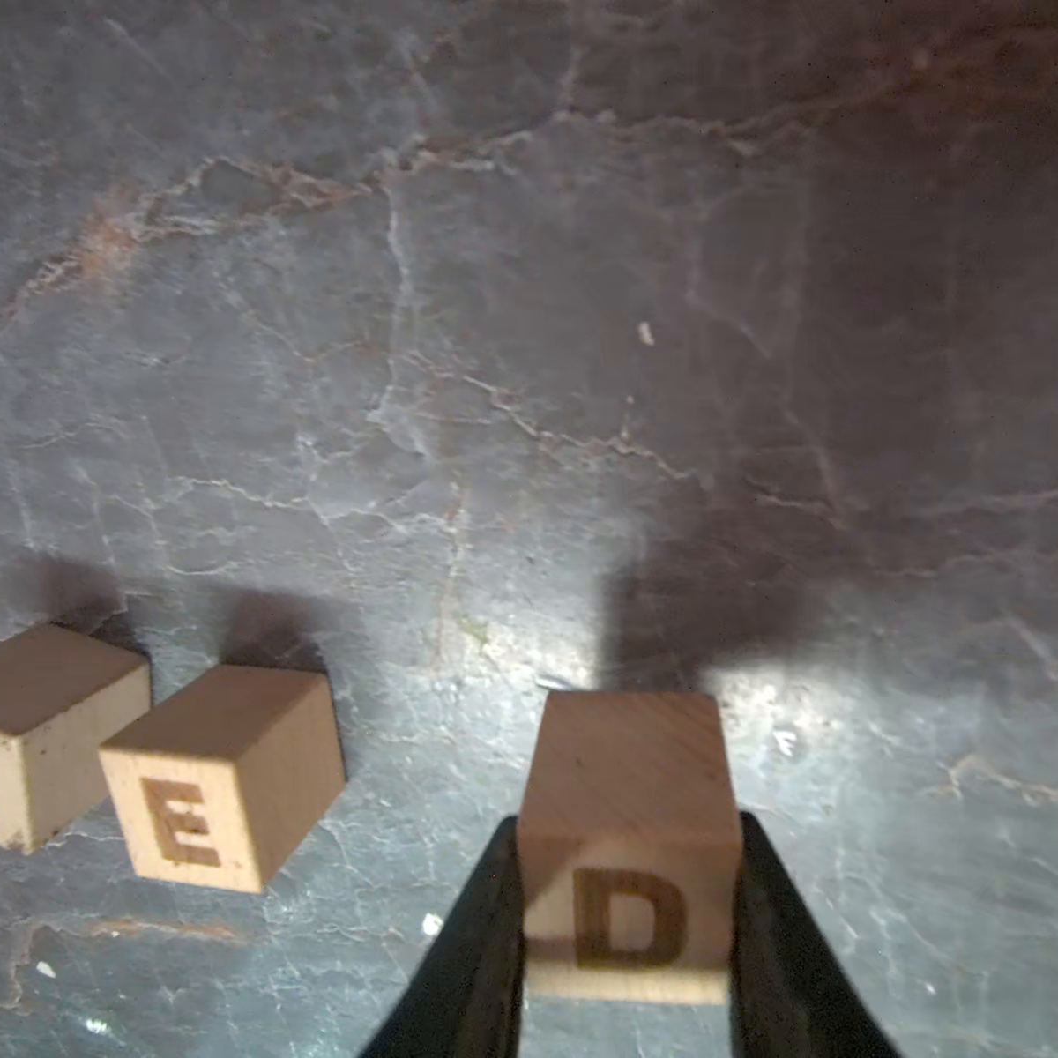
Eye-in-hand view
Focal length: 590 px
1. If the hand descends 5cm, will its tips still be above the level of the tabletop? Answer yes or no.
no
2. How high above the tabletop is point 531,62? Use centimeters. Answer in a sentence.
Relative to the tabletop, the height of point 531,62 is 0.0cm.
